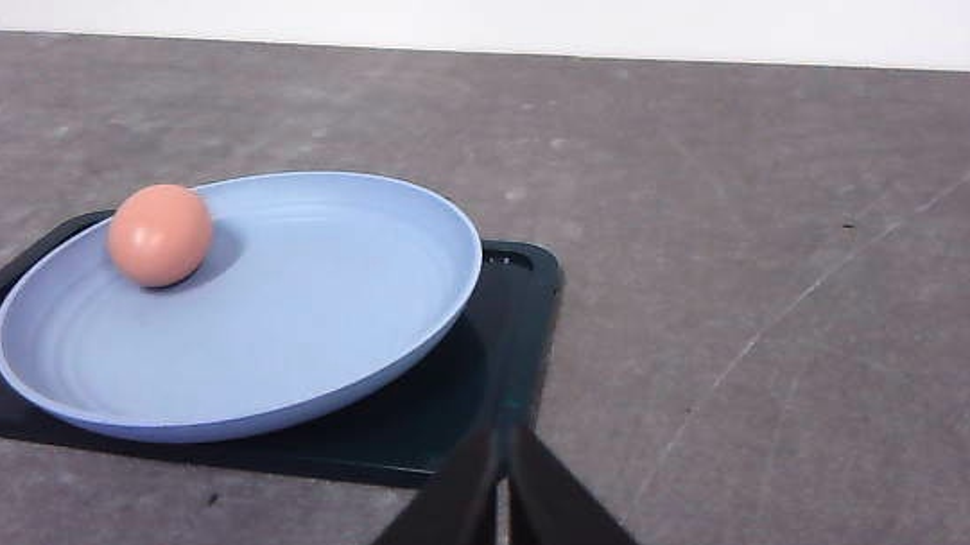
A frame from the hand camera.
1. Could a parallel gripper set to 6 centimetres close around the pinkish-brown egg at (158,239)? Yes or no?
Yes
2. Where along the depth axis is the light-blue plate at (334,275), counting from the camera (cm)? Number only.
38.9
